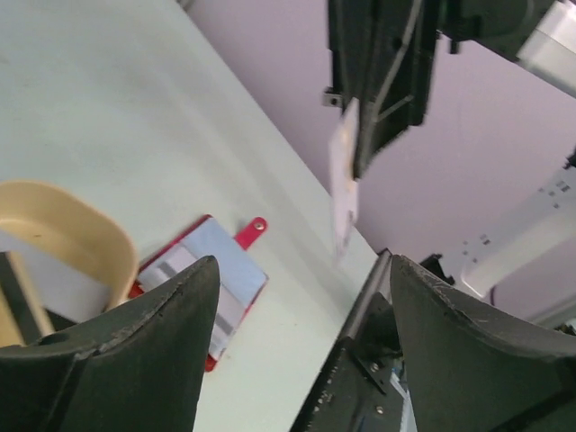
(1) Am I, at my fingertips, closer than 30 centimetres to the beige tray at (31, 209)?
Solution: yes
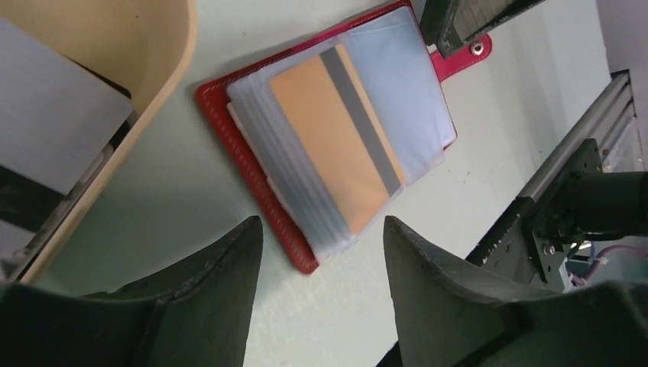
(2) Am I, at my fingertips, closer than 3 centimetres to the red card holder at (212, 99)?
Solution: no
